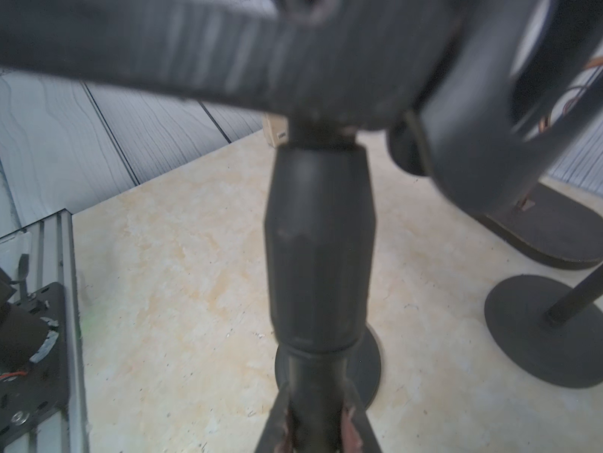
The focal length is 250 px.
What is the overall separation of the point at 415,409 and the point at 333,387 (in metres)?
0.230

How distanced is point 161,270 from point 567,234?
56.4 cm

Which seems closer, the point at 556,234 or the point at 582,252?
the point at 582,252

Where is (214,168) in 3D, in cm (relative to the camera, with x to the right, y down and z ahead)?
(-18.6, -11.4, 57.3)

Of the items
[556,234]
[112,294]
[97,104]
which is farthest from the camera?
[97,104]

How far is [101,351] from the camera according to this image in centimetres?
32.6

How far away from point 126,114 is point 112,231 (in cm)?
21.3

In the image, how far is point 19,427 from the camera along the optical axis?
26.8cm

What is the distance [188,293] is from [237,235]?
0.359 feet

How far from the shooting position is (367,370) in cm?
24.4

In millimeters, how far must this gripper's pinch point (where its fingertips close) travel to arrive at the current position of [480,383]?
234

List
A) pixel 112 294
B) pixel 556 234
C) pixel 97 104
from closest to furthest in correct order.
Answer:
pixel 556 234, pixel 112 294, pixel 97 104

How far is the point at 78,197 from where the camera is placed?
0.543 m

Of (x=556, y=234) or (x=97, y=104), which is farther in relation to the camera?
(x=97, y=104)

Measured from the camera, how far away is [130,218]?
499 millimetres

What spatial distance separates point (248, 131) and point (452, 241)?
541mm

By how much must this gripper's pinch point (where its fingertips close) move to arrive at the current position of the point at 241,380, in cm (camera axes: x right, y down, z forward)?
(-7.2, 10.0, 18.0)

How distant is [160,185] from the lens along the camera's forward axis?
1.829 ft

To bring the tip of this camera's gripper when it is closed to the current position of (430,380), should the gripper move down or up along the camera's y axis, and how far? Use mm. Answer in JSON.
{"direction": "down", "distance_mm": 88}

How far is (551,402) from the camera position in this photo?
20.8cm

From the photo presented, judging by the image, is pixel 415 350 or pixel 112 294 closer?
pixel 415 350

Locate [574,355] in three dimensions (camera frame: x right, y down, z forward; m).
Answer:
(0.260, 0.114, 0.217)

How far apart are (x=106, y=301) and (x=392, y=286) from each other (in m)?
0.400

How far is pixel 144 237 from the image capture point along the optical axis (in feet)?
1.499

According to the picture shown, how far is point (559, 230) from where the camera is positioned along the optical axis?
30.4cm

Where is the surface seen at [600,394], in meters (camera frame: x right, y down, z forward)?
(0.275, 0.143, 0.205)

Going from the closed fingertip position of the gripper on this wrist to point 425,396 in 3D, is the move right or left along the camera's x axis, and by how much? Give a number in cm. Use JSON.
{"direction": "right", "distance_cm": 11.4}
